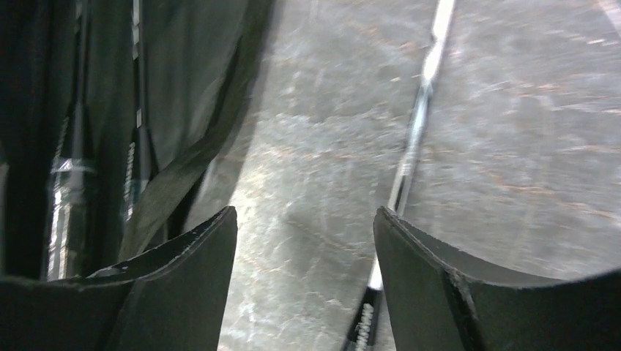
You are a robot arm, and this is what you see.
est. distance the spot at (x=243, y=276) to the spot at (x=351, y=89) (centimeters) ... 13
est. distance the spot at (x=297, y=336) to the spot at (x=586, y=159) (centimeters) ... 19
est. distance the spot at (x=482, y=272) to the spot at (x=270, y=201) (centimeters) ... 14
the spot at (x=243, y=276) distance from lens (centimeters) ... 20
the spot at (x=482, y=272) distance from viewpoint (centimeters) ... 7
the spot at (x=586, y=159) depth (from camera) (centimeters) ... 18
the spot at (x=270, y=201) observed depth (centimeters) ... 20
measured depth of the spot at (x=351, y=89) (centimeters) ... 20
